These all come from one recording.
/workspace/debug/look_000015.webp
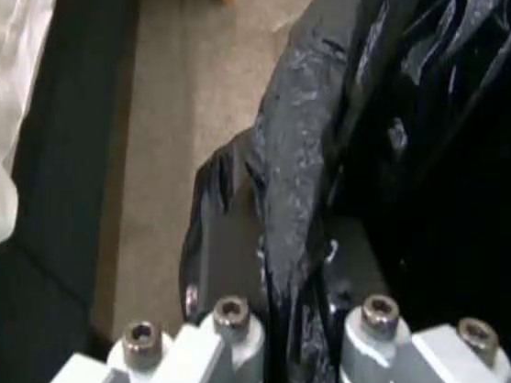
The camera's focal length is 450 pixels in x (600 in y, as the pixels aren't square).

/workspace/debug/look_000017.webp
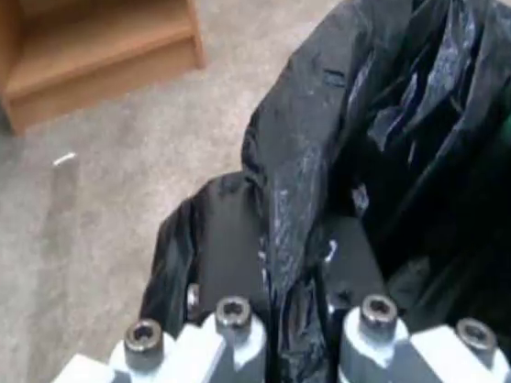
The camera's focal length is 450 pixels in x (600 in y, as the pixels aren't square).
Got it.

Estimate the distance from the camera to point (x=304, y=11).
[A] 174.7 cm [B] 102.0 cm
B
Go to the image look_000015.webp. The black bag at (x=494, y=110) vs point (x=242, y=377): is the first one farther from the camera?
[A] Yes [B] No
A
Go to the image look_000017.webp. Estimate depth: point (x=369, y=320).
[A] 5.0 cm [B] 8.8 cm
B
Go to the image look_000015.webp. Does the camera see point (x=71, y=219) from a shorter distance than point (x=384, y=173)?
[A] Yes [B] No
B
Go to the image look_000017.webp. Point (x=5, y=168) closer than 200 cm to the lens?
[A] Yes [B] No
A
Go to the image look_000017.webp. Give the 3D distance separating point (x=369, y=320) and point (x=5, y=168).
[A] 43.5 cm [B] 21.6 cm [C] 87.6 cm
C
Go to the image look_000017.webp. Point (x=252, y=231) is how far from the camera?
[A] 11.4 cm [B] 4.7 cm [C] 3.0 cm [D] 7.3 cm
A
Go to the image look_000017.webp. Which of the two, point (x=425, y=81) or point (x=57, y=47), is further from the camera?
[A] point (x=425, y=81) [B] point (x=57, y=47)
B
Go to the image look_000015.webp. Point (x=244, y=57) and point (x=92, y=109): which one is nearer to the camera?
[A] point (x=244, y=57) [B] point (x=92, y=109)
B
